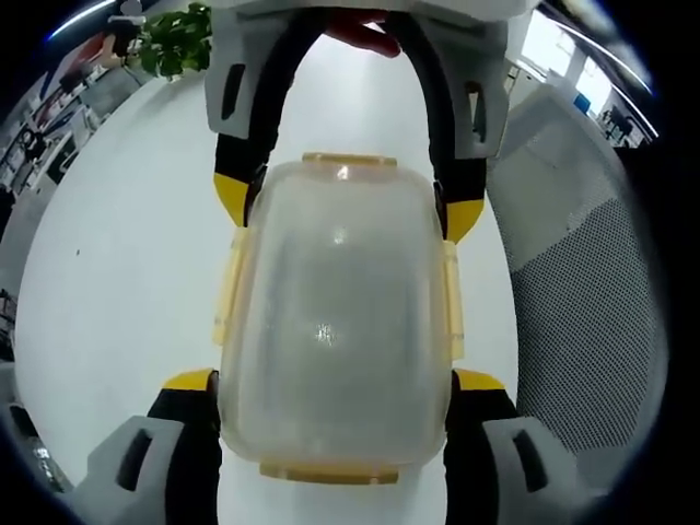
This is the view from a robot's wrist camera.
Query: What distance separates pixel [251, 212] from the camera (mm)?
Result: 126 mm
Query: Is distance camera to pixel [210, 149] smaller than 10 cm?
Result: no
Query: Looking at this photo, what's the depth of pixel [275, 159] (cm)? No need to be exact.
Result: 24 cm
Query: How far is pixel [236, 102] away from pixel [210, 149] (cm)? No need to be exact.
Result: 25 cm
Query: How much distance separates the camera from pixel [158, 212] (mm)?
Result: 213 mm
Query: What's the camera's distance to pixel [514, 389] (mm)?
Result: 142 mm
